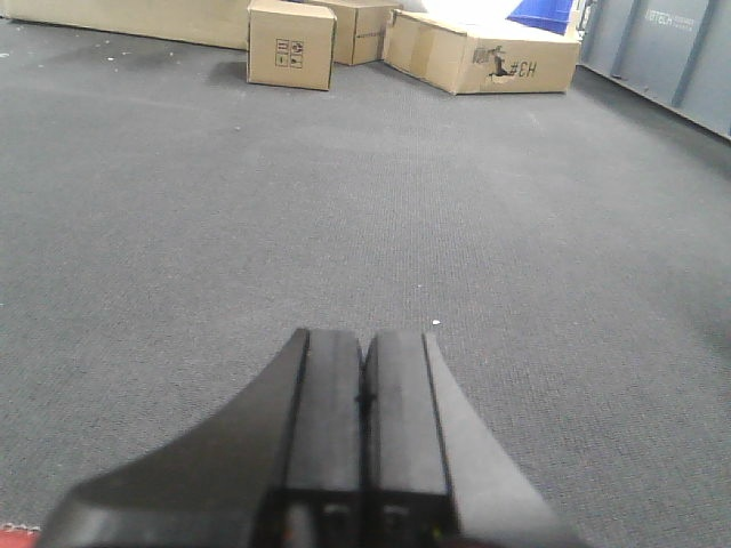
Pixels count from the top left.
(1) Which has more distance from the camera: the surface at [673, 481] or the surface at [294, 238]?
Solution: Probably the surface at [294, 238].
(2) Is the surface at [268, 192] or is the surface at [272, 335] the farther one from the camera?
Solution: That's the surface at [268, 192].
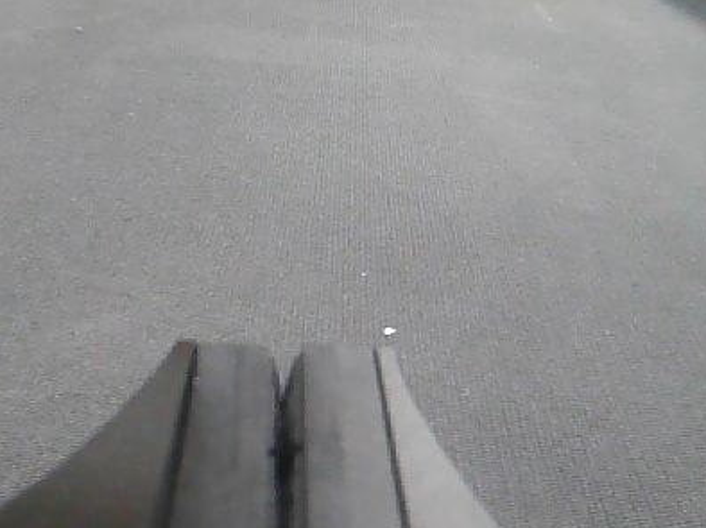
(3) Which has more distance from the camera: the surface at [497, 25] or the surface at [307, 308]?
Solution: Probably the surface at [497, 25].
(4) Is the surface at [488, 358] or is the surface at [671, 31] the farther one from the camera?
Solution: That's the surface at [671, 31].
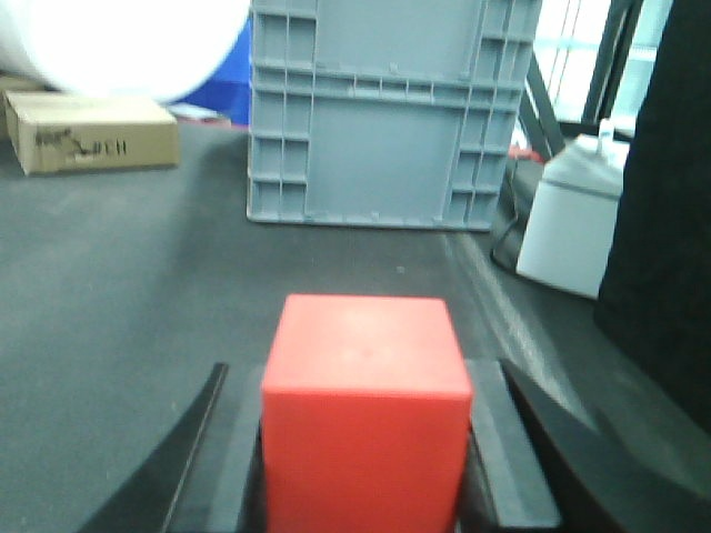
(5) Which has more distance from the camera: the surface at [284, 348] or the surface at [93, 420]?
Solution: Probably the surface at [93, 420].
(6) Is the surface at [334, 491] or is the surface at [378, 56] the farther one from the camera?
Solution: That's the surface at [378, 56].
